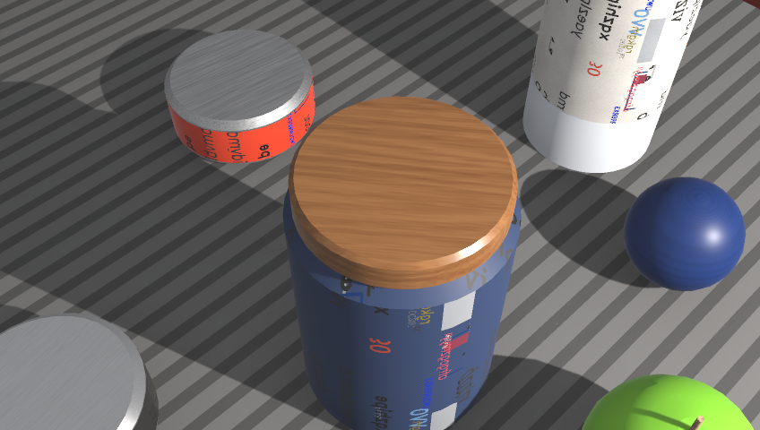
Distance of the jar at x=401, y=259 from camera < 40 centimetres? Yes or no?
yes
For this image, determine the depth of pixel x=612, y=415.
~32.0 centimetres
How far from the ball at x=684, y=234 is the jar at x=401, y=259?
~17.6 centimetres
The can at x=240, y=96 or the ball at x=684, y=234, which one's closer?
the ball
Is pixel x=264, y=153 farther from the camera than pixel x=306, y=192, or is it the other way around?
pixel x=264, y=153
What is the distance between the camera and pixel x=567, y=135?
~45.5 centimetres
